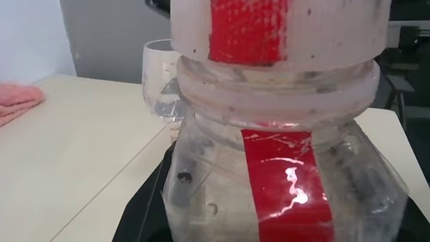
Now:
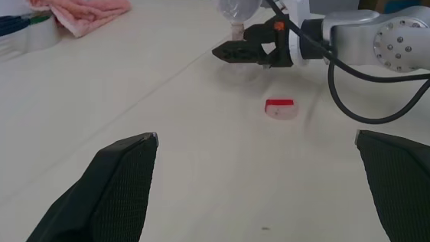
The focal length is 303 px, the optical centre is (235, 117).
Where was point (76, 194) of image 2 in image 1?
on the gripper
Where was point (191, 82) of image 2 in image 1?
[121, 199]
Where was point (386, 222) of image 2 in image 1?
on the gripper
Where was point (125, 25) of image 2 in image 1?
[37, 122]
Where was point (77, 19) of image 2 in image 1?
out of view
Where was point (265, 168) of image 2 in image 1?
out of view
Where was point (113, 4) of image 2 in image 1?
[22, 97]
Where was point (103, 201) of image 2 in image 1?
on the gripper
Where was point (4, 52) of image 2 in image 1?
out of view
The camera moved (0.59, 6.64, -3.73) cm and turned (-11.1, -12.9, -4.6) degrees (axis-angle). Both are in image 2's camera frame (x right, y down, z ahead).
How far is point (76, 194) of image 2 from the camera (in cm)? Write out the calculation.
In image 1: it moves with the camera, so can't triangulate
Depth ~ 6.3 cm
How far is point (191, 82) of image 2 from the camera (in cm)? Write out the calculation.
In image 1: (121, 199)
Lens distortion: small
Corrected for the turn = (121, 199) rotated by (11.1, 12.9, 4.6) degrees = (193, 130)
Disparity in y = 130 - 82 = 48 px
Pixels from centre = 130 - 117 = 13 px
Depth = (focal length * move down - pixels from centre * move ahead) / disparity = (303 * 6.64 - 13 * (-3.73)) / 48 = (2011.92 - (-48.49)) / 48 = 2060.41 / 48 = 42.9 cm
